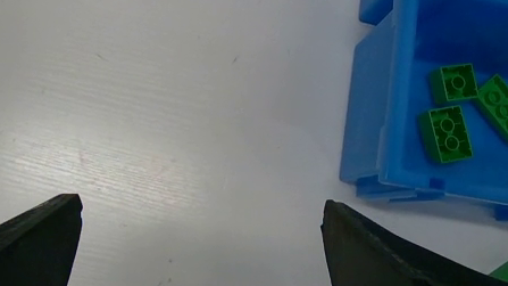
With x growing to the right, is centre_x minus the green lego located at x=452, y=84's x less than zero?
yes
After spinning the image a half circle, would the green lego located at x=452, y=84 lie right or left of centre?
left
